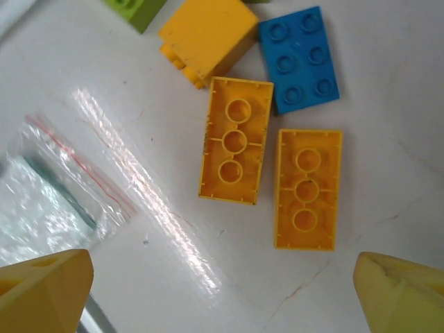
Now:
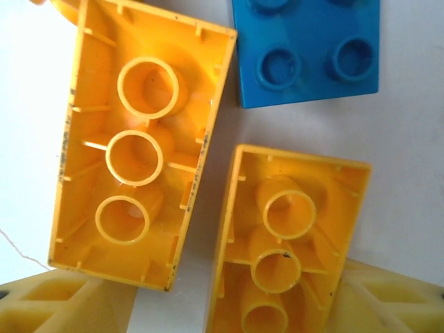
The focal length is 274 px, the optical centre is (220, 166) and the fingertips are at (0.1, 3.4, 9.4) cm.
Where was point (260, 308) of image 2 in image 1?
[301, 212]
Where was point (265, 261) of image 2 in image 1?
[300, 186]
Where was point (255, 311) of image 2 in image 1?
[299, 215]
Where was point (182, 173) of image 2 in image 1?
[253, 151]
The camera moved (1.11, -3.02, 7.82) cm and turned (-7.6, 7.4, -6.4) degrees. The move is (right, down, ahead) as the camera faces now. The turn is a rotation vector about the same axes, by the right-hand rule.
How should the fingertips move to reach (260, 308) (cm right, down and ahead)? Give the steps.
Same point in image 1: (301, 212)
Lens distortion: small
Corrected for the turn = (301, 212) rotated by (7.6, -7.4, 6.4) degrees = (260, 181)
Parallax in y = 181 − 308 = -127 px
Pixels from centre = 181 − 166 = 15 px
Depth = (focal length × move down − pixels from centre × move ahead) / parallax = (274 × (-3.02) − 15 × 7.82) / (-127) = (-827.48 − 117.3) / (-127) = -944.78 / (-127) = 7.4 cm
Right of the camera = (x − centre x) × depth / focal length = (260 − 220) × 7.4 / 274 = 1.1 cm
Down from the camera = (y − centre y) × depth / focal length = (308 − 166) × 7.4 / 274 = 3.8 cm
Offset = (right, down, depth) − fingertips = (1.1, 3.8, 7.4) − (0.1, 3.4, 9.4) = (1.0, 0.4, -2.0) cm
Between the fingers? yes
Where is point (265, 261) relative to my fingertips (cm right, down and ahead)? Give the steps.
Same point in image 1: (300, 186)
Lens distortion: small
Corrected for the turn = (300, 186) rotated by (7.6, -7.4, 6.4) degrees = (262, 156)
Parallax in y = 156 − 261 = -105 px
Pixels from centre = 156 − 166 = -10 px
Depth = (focal length × move down − pixels from centre × move ahead) / parallax = (274 × (-3.02) − (-10) × 7.82) / (-105) = (-827.48 − (-78.2)) / (-105) = -749.28 / (-105) = 7.1 cm
Right of the camera = (x − centre x) × depth / focal length = (265 − 220) × 7.1 / 274 = 1.2 cm
Down from the camera = (y − centre y) × depth / focal length = (261 − 166) × 7.1 / 274 = 2.5 cm
Offset = (right, down, depth) − fingertips = (1.2, 2.5, 7.1) − (0.1, 3.4, 9.4) = (1.1, -0.9, -2.3) cm
Between the fingers? no
